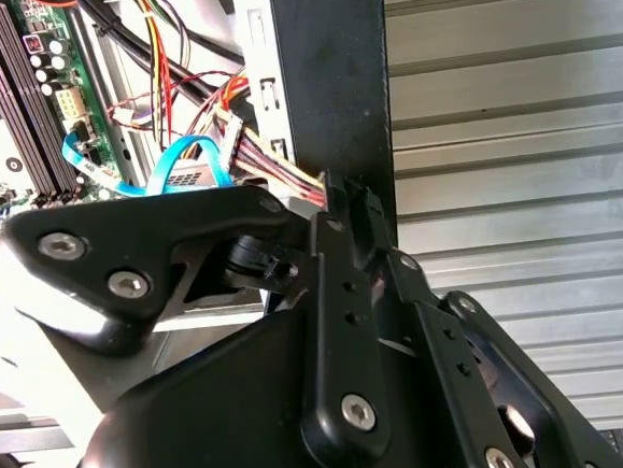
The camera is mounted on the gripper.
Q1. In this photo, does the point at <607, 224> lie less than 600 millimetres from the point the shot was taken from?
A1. Yes

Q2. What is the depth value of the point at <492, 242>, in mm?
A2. 370 millimetres

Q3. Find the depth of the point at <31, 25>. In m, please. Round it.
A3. 0.28 metres

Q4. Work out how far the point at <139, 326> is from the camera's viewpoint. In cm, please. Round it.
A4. 7 centimetres

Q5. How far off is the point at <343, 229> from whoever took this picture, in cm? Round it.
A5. 12 centimetres

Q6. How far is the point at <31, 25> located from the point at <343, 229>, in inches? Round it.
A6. 11 inches

